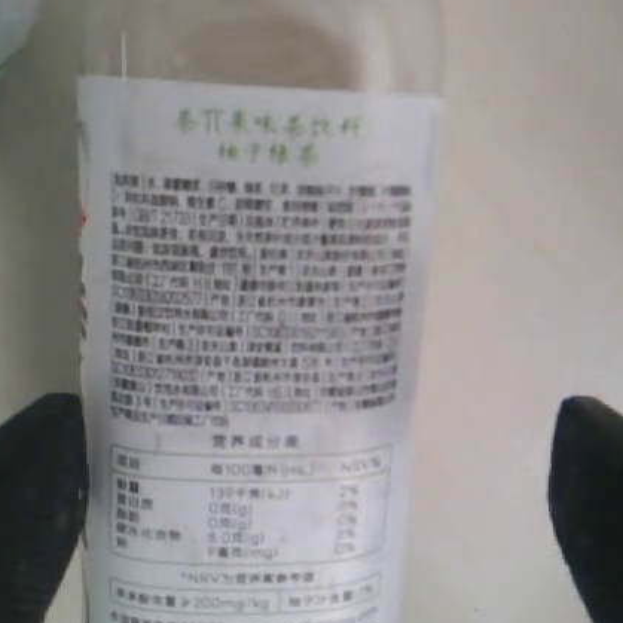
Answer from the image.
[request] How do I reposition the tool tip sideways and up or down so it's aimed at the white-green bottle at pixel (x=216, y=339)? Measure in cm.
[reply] Left: 1.7 cm, then up: 2.0 cm
